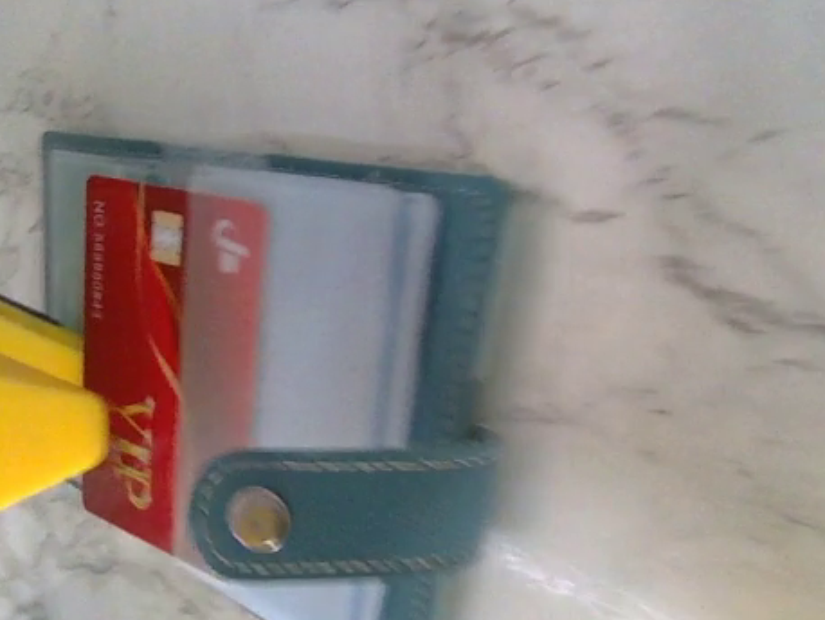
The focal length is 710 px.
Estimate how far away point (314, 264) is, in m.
0.135
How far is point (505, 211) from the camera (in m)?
0.117
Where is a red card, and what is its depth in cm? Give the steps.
Pixel: (173, 273)
Opposite edges: (168, 550), (177, 190)
Apparent size = √((177 − 168)² + (550 − 190)²) = 360 px
True size ≈ 8.4 cm
Depth = focal length × true size / apparent size = 710 × 8.4 / 360 = 16.6 cm
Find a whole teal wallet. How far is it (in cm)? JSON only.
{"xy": [389, 516], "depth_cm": 11.5}
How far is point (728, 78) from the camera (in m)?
0.093
